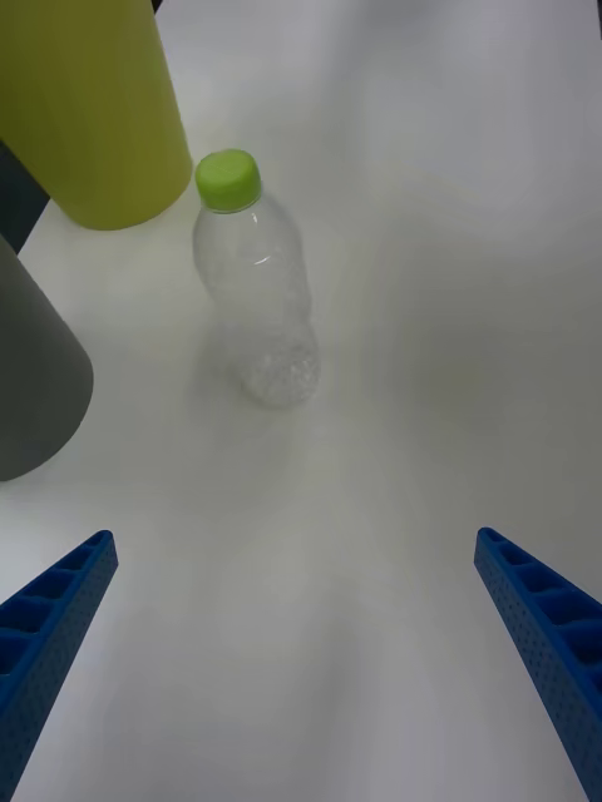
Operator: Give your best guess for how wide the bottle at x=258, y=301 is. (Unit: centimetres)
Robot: roughly 5.9 centimetres
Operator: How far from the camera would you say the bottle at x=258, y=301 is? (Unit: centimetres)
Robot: Somewhere near 28.7 centimetres.
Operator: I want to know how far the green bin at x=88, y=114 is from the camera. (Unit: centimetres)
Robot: Roughly 41.4 centimetres.
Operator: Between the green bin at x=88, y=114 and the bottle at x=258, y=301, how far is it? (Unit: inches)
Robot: About 10.8 inches apart.
